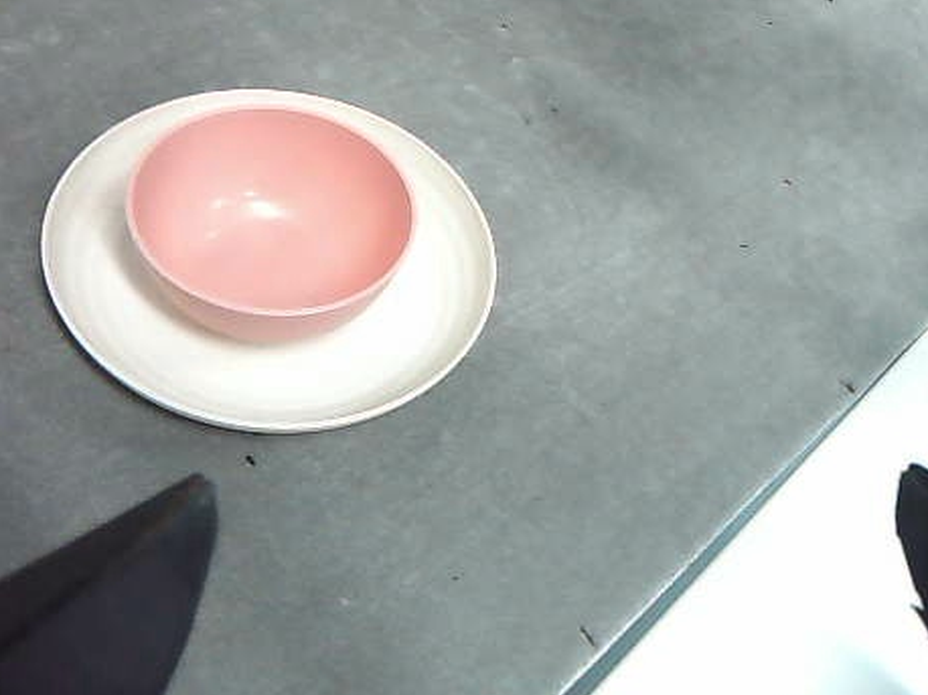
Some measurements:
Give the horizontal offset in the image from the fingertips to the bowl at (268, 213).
14.9 cm to the left
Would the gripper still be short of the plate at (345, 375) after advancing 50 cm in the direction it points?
no
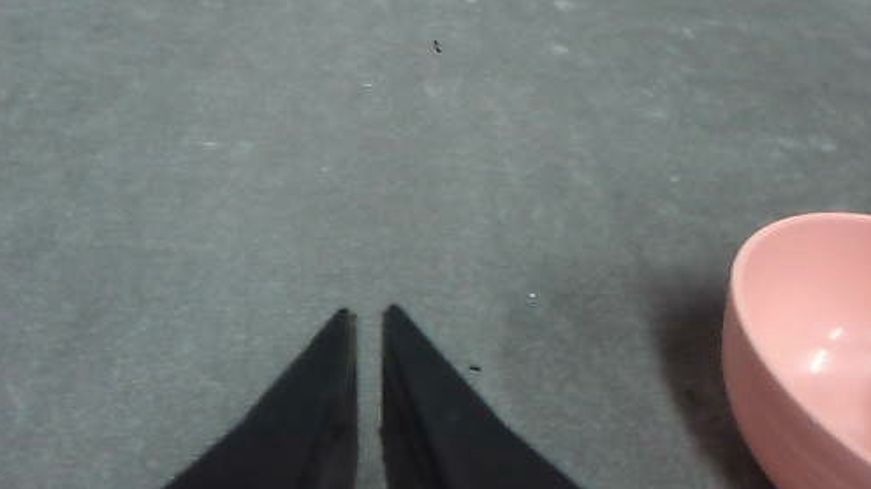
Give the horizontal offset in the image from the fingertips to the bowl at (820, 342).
15.4 cm to the right
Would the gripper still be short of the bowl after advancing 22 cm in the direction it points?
no
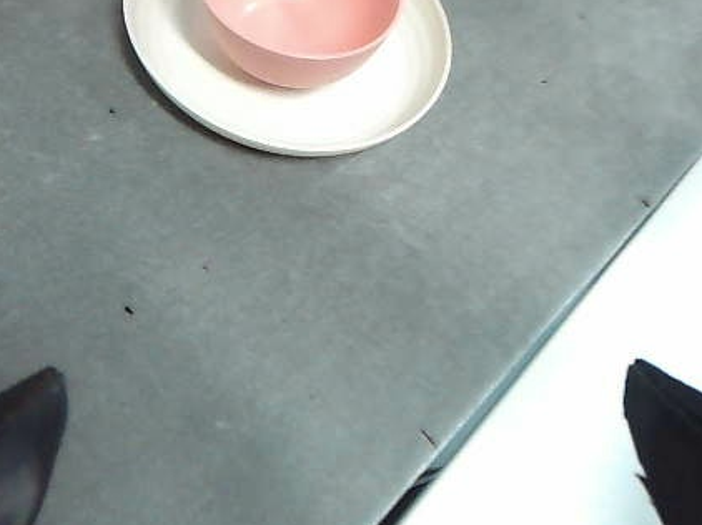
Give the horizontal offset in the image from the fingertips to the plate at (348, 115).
0.1 cm to the left
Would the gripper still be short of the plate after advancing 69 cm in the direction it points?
no
